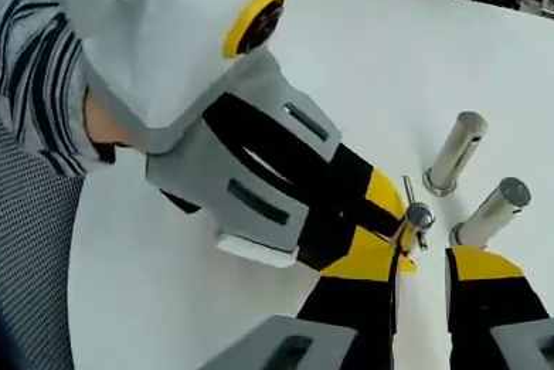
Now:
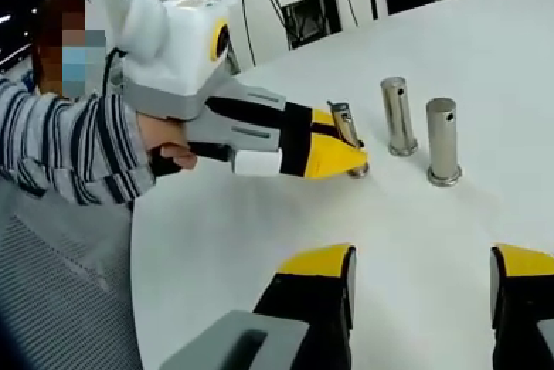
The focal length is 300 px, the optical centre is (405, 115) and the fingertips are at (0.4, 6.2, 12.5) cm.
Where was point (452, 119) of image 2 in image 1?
[516, 213]
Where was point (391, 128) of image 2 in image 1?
[442, 161]
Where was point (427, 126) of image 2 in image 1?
[488, 199]
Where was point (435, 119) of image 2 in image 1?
[502, 205]
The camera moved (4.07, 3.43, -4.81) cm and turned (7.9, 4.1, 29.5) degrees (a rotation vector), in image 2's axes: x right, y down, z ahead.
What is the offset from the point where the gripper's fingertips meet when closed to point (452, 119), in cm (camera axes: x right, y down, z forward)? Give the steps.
In image 1: (516, 213)
Lens distortion: too large to triangulate
Depth by eye ≈ 19.1 cm
Right of the camera = (x − centre x) × depth / focal length = (452 − 405) × 19.1 / 300 = 3.0 cm
Down from the camera = (y − centre y) × depth / focal length = (119 − 115) × 19.1 / 300 = 0.3 cm
From the fingertips = (right, down, depth) − fingertips = (3.0, 0.3, 19.1) − (0.4, 6.2, 12.5) = (2.6, -5.9, 6.6) cm
Would closing now pinch that exact spot? no
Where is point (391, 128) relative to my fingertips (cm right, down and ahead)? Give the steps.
In image 1: (442, 161)
Lens distortion: small
With the camera's turn undone = (442, 161) rotated by (-7.9, -4.1, -29.5) degrees = (451, 183)
Parallax in x = 451 − 391 = 60 px
Pixels from centre = 451 − 405 = 46 px
Depth = (focal length × move right − pixels from centre × move ahead) / parallax = (300 × 4.07 − 46 × (-4.81)) / 60 = (1221 − (-221.26)) / 60 = 1442.26 / 60 = 24.0 cm
Right of the camera = (x − centre x) × depth / focal length = (391 − 405) × 24.0 / 300 = -1.1 cm
Down from the camera = (y − centre y) × depth / focal length = (128 − 115) × 24.0 / 300 = 1.0 cm
From the fingertips = (right, down, depth) − fingertips = (-1.1, 1.0, 24.0) − (0.4, 6.2, 12.5) = (-1.5, -5.2, 11.5) cm
Would closing now pinch that exact spot? no
